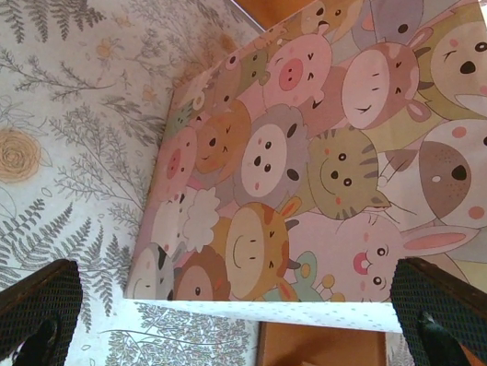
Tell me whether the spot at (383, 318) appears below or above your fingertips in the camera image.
below
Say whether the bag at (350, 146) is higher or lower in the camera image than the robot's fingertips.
higher
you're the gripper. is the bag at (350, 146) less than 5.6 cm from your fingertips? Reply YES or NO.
NO
